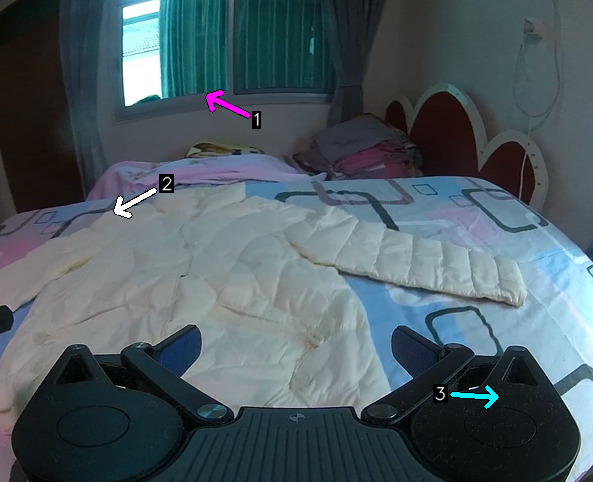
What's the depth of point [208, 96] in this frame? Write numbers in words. One thousand seven hundred ninety-one millimetres.
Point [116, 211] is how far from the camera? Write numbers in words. Five hundred seventy-six millimetres.
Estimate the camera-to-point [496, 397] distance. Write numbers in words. Fifty millimetres.
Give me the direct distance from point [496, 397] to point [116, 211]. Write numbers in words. Seven hundred eleven millimetres.
